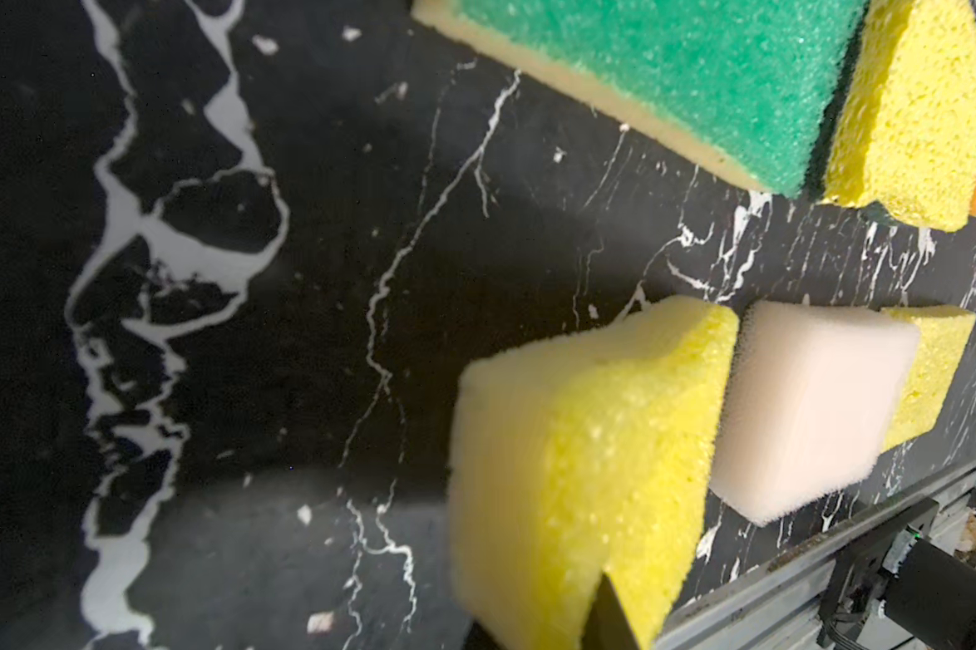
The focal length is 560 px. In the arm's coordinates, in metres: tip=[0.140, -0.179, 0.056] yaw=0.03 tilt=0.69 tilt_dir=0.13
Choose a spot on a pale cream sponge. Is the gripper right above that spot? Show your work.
Pale cream sponge: pixel (821, 368)
Going straight down, the gripper lands at: (424, 457)
Error right in the image ~ 0.139 m
Error up in the image ~ -0.019 m, after correcting for the viewing angle (in raw pixels, the point is above the landing spot)
Image right, in the arm's axes = (cos(yaw), sin(yaw)) = (cos(0.03), sin(0.03)) = (1.000, 0.030)
Image up, in the arm's axes = (-sin(yaw), cos(yaw)) = (-0.030, 1.000)
Move = error right * image right + error up * image up = 0.139 * (1.000, 0.030) + (-0.019) * (-0.030, 1.000) = (0.140, -0.015) m
Target = tip + move = (0.140, -0.179) + (0.140, -0.015) = (0.280, -0.194) m
Distance to move = sqrt(0.140**2 + (-0.015)**2) = 0.141 m
Lined up (within 0.02 m)? 0.141 >= 0.02, so no
